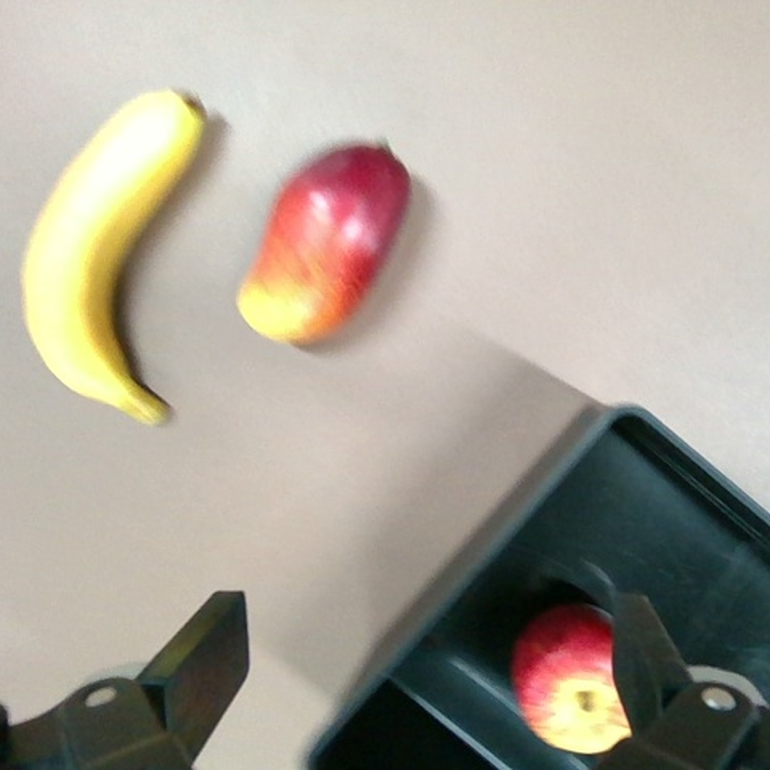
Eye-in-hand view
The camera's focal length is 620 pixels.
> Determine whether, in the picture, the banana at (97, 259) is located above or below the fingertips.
above
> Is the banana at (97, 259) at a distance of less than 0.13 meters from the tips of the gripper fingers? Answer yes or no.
no
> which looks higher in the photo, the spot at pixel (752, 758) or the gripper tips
the gripper tips
